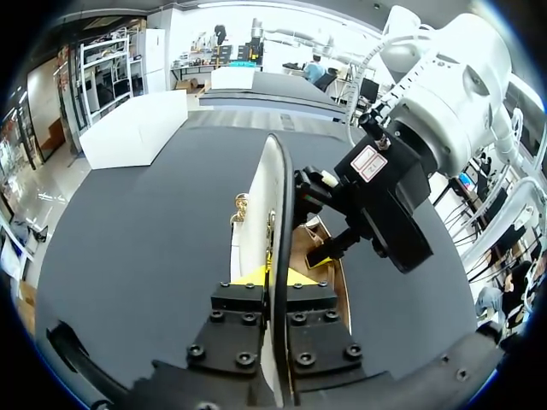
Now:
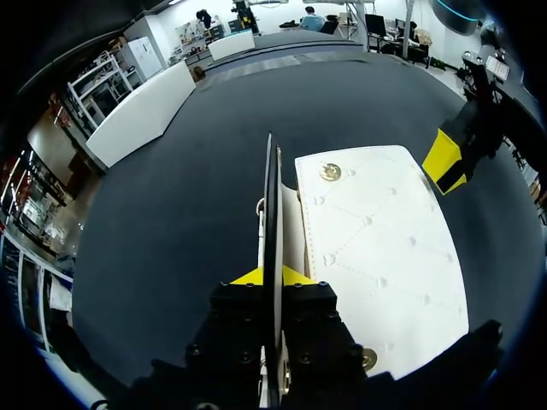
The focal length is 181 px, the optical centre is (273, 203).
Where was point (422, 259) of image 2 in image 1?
hidden
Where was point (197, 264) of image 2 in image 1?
[169, 294]
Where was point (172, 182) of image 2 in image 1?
[153, 221]
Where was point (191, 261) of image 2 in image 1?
[165, 292]
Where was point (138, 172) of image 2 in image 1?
[122, 194]
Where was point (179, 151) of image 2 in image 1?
[161, 191]
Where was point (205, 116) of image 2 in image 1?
[189, 163]
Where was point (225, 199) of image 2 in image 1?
[195, 253]
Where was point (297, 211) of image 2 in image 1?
hidden
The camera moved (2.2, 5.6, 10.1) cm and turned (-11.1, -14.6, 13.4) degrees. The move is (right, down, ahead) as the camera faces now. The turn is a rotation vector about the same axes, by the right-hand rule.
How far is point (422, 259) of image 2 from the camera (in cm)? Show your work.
In image 1: hidden, so can't triangulate
Depth by eye ≈ 10.7 cm
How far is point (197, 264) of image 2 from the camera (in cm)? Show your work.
In image 1: (169, 294)
Lens distortion: too large to triangulate
Depth by eye ≈ 19.8 cm
